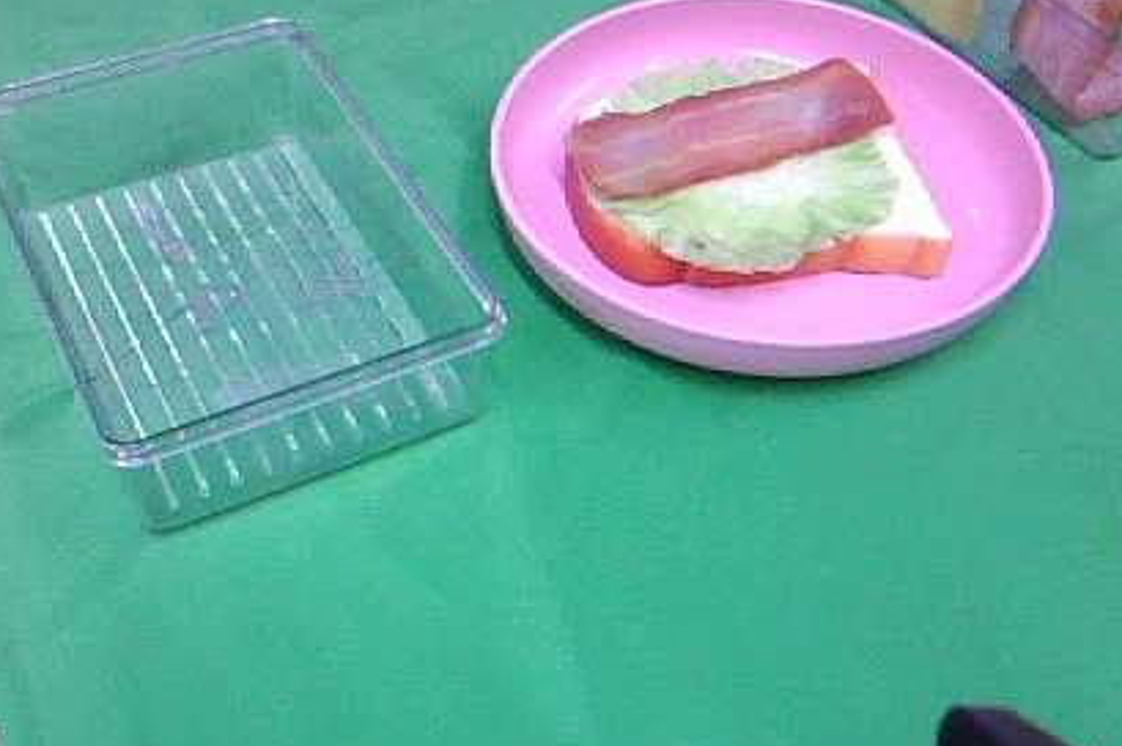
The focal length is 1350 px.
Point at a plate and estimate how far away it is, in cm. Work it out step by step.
Location: (967, 133)
Edge pixels: (495, 182), (1052, 182)
Apparent span = 1052 - 495 = 557 px
Real span ≈ 20.8 cm
Depth = focal length · real span / apparent span = 1350 · 20.8 / 557 = 50.4 cm
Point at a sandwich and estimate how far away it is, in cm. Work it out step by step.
Location: (753, 171)
Edge pixels: (565, 177), (911, 162)
Apparent span = √((911 - 565)² + (177 - 162)²) = 346 px
Real span ≈ 13.3 cm
Depth = focal length · real span / apparent span = 1350 · 13.3 / 346 = 51.9 cm
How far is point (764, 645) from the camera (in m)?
0.416
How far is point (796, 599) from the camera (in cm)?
42.7
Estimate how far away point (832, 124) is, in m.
0.527
